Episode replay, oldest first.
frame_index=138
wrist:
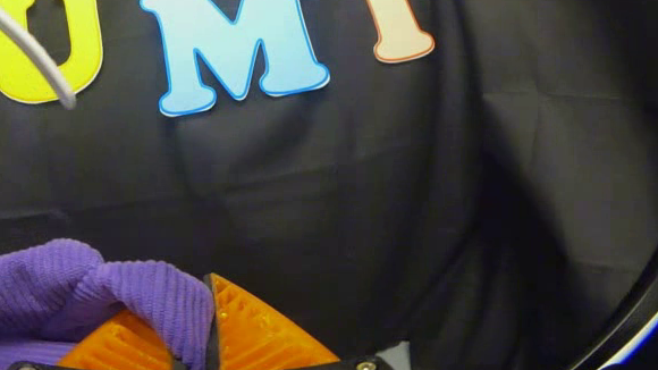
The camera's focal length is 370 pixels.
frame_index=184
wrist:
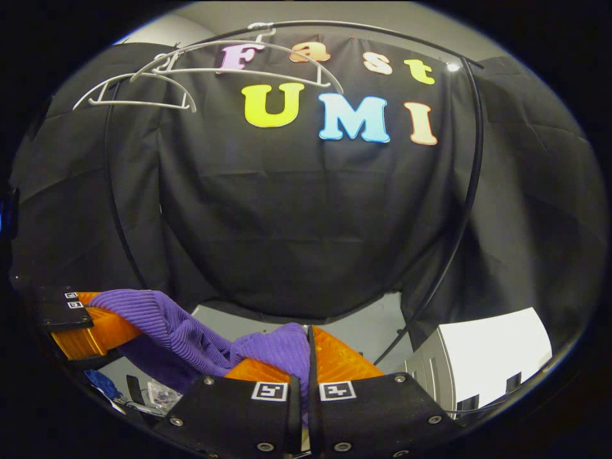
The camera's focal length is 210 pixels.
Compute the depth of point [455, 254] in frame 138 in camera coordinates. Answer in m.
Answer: It's roughly 1.087 meters from the lens.
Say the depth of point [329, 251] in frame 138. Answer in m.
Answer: It's about 0.850 meters away.
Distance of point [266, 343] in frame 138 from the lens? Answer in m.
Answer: Around 0.100 meters.
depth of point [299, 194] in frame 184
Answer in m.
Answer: Depth: 0.973 meters.
